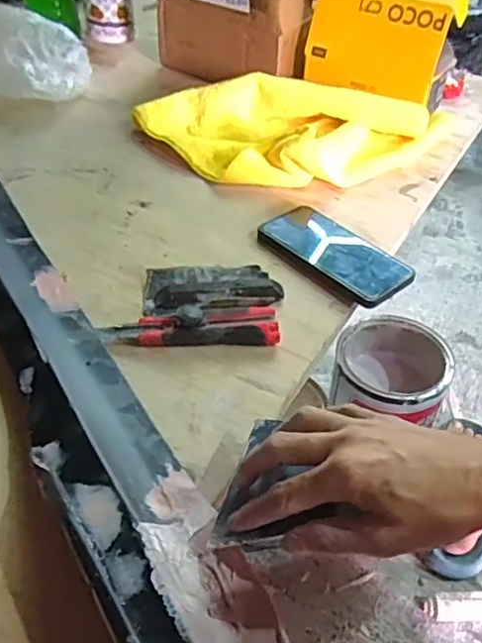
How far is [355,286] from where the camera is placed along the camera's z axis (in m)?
0.583

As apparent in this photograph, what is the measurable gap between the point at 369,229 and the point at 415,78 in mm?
293

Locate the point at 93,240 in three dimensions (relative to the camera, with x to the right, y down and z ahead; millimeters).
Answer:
(-152, -81, 644)

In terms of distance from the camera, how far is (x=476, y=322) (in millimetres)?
1157

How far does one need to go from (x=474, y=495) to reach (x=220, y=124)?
0.658m

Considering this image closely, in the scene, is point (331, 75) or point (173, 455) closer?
point (173, 455)

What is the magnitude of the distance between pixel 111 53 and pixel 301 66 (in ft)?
1.045

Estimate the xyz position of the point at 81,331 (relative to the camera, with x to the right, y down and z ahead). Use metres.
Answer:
(-0.138, 0.011, 0.530)

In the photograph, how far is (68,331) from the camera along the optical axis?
527 mm

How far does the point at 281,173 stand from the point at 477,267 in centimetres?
73.4

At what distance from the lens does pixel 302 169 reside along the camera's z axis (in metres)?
0.720

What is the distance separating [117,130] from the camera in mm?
832

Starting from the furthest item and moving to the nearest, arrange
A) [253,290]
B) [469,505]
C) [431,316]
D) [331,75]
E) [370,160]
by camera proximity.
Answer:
1. [431,316]
2. [331,75]
3. [370,160]
4. [253,290]
5. [469,505]

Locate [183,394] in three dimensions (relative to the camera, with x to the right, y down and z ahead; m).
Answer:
(-0.047, 0.062, 0.492)

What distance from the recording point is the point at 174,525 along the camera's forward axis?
38.6 centimetres

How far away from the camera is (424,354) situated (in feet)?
2.973

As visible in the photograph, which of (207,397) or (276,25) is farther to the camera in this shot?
(276,25)

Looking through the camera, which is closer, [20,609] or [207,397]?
[20,609]

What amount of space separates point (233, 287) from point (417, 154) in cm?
38.3

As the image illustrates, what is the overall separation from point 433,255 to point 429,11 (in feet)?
1.964

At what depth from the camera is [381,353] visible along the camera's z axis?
0.915 m

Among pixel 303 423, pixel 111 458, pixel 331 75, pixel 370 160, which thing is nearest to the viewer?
pixel 303 423

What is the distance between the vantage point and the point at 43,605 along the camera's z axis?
36.4 centimetres
